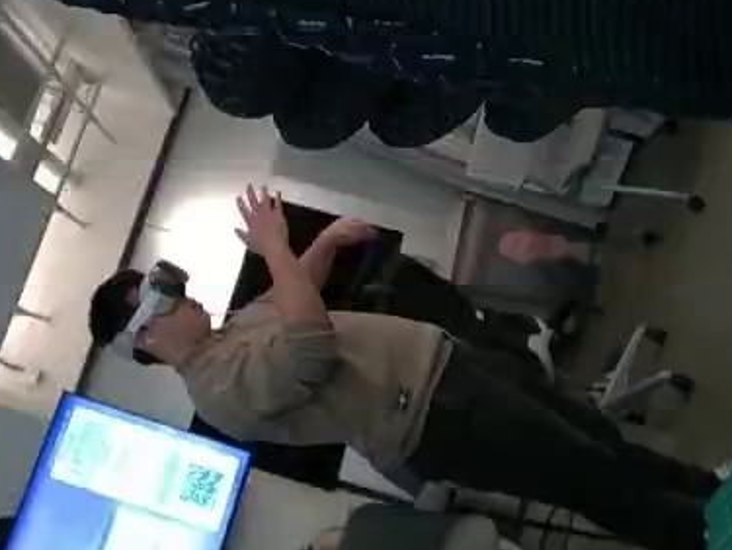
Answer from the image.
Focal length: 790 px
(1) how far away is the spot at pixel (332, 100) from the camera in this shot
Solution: About 0.14 metres.
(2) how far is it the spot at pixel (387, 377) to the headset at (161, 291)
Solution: Estimated: 0.45 metres.
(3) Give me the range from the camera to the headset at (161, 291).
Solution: I'd say 1.46 metres.
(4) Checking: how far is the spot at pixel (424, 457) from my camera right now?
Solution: About 1.44 metres.
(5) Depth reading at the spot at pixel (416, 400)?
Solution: The spot at pixel (416, 400) sits about 1.42 metres away.
